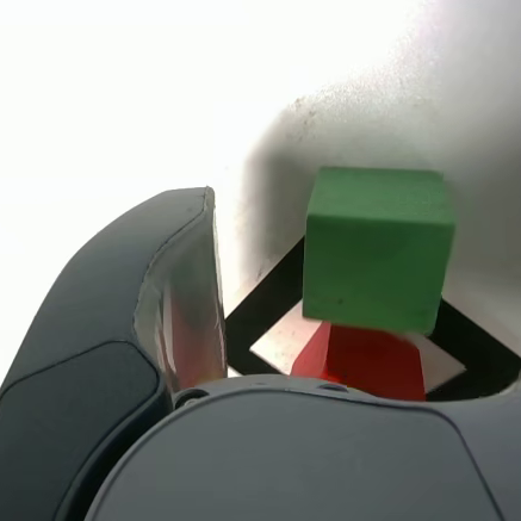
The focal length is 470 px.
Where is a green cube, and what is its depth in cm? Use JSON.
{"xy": [378, 223], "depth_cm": 13.1}
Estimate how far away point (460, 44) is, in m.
0.14
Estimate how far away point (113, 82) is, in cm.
17.6
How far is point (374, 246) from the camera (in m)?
0.13
